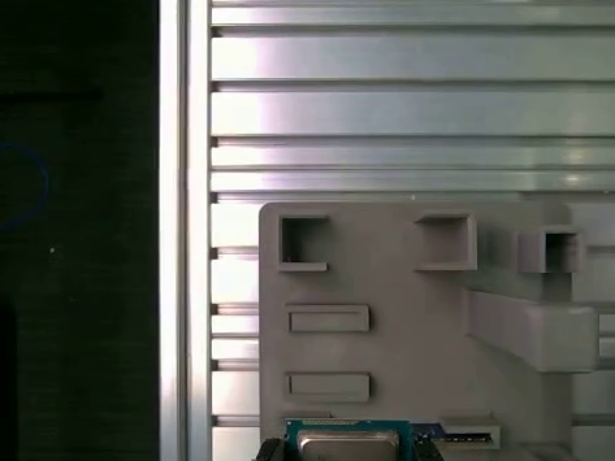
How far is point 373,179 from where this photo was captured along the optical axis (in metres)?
0.368

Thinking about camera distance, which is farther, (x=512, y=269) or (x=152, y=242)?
(x=152, y=242)

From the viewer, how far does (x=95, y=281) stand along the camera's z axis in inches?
48.25

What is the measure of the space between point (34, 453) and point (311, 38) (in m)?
1.246

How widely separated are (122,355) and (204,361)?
942mm

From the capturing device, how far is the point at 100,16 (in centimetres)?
126.5

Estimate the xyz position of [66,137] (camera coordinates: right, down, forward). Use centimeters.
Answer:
(-57.7, -22.4, 125.4)

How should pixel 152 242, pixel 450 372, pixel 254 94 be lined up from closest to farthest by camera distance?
pixel 450 372, pixel 254 94, pixel 152 242

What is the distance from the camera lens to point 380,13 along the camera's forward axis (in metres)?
0.374

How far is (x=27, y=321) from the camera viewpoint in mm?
1224

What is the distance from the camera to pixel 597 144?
364 mm

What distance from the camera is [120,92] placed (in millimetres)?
1252

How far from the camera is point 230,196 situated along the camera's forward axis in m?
0.373

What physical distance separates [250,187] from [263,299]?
0.263 feet

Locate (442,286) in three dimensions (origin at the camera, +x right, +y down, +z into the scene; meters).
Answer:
(0.094, 0.039, 0.354)

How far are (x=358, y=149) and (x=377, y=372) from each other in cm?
15.7

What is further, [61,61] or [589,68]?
[61,61]

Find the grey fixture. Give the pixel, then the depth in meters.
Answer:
(423, 331), 0.353 meters
